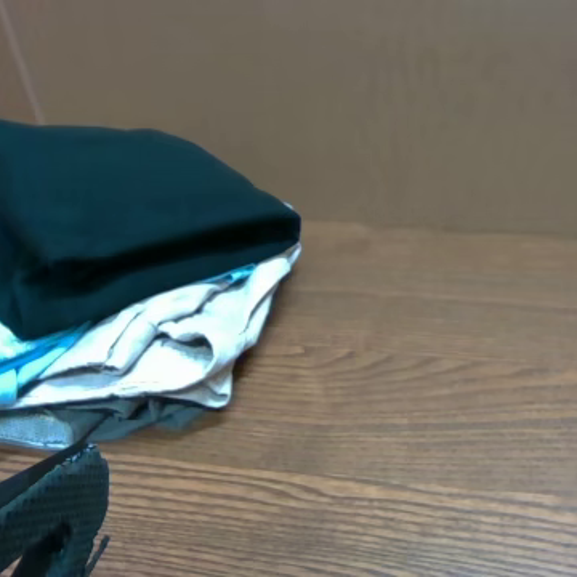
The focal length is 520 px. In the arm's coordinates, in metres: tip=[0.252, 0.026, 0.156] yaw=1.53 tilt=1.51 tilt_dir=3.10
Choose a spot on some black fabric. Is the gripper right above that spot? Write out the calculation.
Black fabric: pixel (125, 217)
Spot straight below the gripper: below the picture
Gap right in the picture ≈ -0.149 m
Gap up in the picture ≈ 0.246 m
Picture right, in the arm's axes = (cos(yaw), sin(yaw)) = (cos(1.53), sin(1.53)) = (0.041, 0.999)
Picture up, in the arm's axes = (-sin(yaw), cos(yaw)) = (-0.999, 0.041)
Move = gap right × picture right + gap up × picture up = -0.149 × (0.041, 0.999) + 0.246 × (-0.999, 0.041) = (-0.252, -0.139) m
Goal = tip + move = (0.252, 0.026) + (-0.252, -0.139) = (0.000, -0.113) m
Distance to move = √((-0.252)² + (-0.139)²) = 0.288 m
Lined up (within 0.02 m)? 0.288 ≥ 0.02, so no
